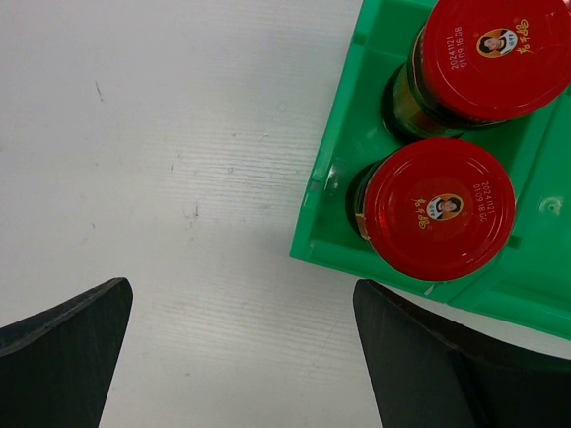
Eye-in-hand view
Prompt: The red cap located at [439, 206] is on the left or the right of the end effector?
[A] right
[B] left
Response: [A]

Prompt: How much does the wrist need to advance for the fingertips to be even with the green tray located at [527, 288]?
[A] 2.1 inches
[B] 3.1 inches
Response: [B]

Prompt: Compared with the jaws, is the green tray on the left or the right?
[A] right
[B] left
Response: [A]

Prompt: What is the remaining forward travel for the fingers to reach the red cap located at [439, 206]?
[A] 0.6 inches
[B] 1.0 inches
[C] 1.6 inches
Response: [C]

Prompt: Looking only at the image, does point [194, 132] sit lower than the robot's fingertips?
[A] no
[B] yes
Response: [A]

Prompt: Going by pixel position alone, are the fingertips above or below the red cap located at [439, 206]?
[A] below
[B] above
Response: [A]

